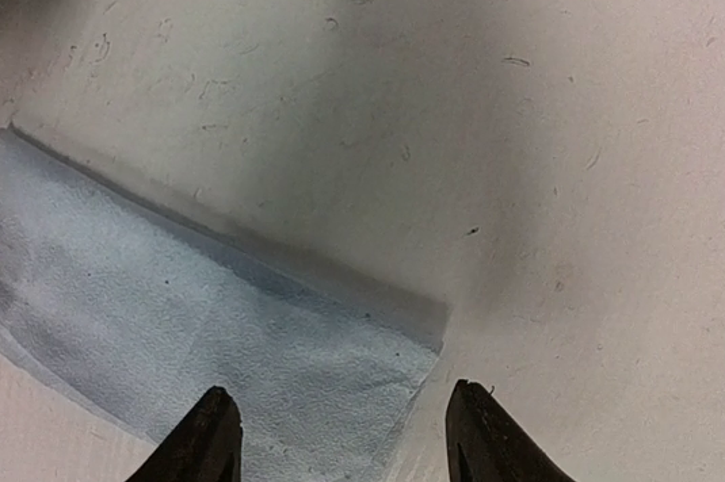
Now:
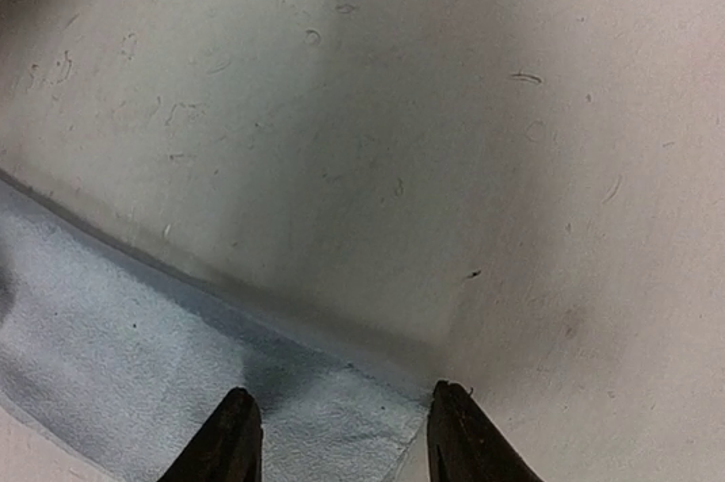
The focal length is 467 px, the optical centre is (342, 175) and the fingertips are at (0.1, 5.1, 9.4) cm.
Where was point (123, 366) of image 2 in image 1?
[153, 321]
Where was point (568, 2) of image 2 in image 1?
out of view
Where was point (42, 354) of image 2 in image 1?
[73, 314]
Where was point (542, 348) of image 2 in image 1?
[535, 300]
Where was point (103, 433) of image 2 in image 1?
[129, 390]
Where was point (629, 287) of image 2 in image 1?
[611, 247]
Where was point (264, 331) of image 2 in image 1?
[290, 282]
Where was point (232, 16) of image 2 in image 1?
[260, 5]
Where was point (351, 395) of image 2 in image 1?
[367, 345]
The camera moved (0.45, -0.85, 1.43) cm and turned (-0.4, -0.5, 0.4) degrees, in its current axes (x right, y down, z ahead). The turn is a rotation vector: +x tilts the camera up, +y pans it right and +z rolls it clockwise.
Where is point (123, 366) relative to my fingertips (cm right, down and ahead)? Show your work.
Match in image 1: (153, 321)
Lens distortion: too large to triangulate
Estimated depth: about 10.2 cm
Right of the camera: about -5.5 cm
Down from the camera: about 4.8 cm
From the fingertips = (right, down, depth) - fingertips = (-5.5, 4.8, 10.2) - (0.1, 5.1, 9.4) = (-5.6, -0.3, 0.8) cm
Between the fingers? no
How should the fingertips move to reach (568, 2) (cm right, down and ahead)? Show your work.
Match in image 1: out of view, so can't triangulate
Estimated depth: about 9.4 cm
Right of the camera: about 5.2 cm
Down from the camera: about -4.0 cm
From the fingertips = (right, down, depth) - fingertips = (5.2, -4.0, 9.4) - (0.1, 5.1, 9.4) = (5.1, -9.1, 0.0) cm
Between the fingers? no
